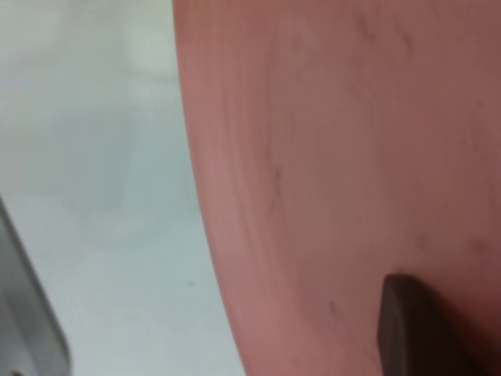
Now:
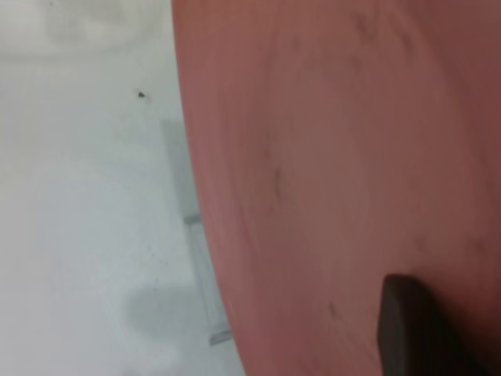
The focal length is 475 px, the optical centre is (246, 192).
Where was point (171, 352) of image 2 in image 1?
hidden
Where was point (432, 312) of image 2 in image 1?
on the gripper
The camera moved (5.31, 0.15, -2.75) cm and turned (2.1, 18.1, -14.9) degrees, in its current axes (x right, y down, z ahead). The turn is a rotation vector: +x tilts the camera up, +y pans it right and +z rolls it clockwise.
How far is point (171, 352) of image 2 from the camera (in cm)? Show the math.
In image 1: hidden, so can't triangulate
Depth by eye ~ 33.0 cm
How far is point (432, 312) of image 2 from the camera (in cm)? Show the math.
In image 1: it moves with the camera, so can't triangulate
Depth by eye ~ 10.3 cm
